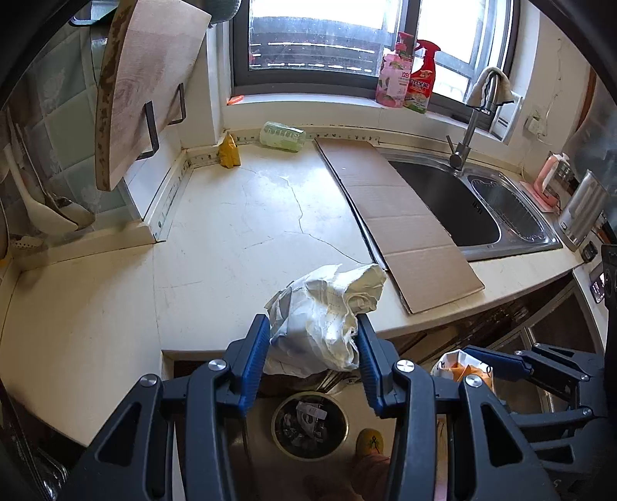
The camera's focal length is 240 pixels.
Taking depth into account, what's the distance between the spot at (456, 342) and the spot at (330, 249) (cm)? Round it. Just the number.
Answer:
58
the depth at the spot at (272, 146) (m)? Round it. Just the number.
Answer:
0.55
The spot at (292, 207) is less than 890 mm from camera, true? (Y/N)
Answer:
Y
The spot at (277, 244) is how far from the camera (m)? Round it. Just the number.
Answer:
0.35
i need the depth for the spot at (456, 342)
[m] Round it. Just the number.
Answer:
0.62
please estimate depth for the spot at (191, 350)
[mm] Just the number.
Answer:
244
